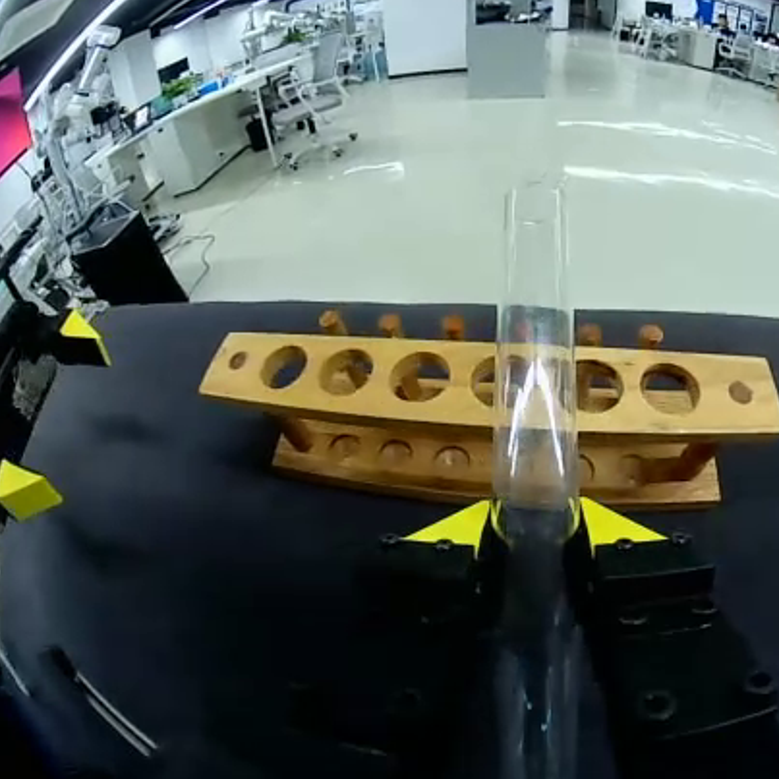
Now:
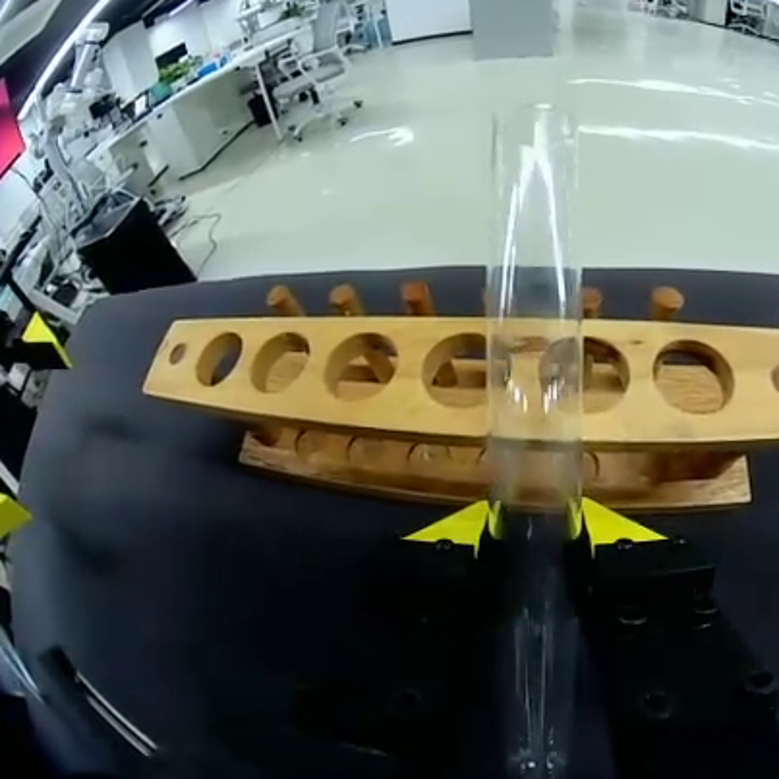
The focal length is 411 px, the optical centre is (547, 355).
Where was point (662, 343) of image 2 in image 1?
[646, 365]
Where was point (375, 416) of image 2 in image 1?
[434, 414]
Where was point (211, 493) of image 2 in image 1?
[240, 494]
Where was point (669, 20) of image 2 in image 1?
[659, 63]
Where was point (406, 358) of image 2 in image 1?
[457, 372]
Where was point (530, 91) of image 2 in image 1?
[521, 132]
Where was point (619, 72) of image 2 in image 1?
[608, 115]
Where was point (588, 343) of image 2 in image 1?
[589, 364]
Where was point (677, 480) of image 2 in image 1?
[660, 482]
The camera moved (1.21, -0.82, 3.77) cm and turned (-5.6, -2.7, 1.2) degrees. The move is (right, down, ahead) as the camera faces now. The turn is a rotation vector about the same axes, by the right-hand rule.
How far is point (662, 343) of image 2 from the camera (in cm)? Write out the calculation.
Match in image 1: (646, 365)
Lens distortion: small
With the camera's turn undone = (646, 365) rotated by (5.6, 2.7, -1.2) degrees = (667, 322)
Shift in y = 322 - 343 = -21 px
Pixels from centre = 322 - 355 = -33 px
Depth = (focal length · move down - pixels from centre · move ahead) / shift = (411 · (-0.82) - (-33) · 3.77) / (-21) = (-337.02 - (-124.41)) / (-21) = -212.61 / (-21) = 10.1 cm
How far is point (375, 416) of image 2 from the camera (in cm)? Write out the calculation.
Match in image 1: (434, 414)
Lens distortion: too large to triangulate
Estimated depth ≈ 9.5 cm
